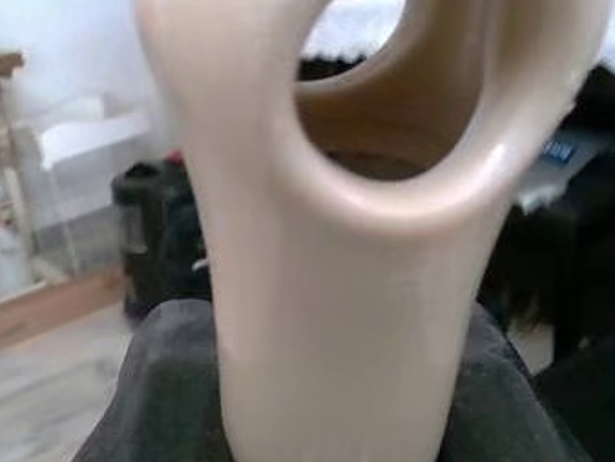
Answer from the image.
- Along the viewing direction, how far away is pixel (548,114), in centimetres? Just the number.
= 7.0
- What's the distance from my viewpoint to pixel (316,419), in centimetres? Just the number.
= 6.1
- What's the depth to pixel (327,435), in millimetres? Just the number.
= 61
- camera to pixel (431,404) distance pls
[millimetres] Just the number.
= 61
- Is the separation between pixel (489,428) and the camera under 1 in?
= Nope.
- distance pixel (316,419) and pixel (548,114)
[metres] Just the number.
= 0.035
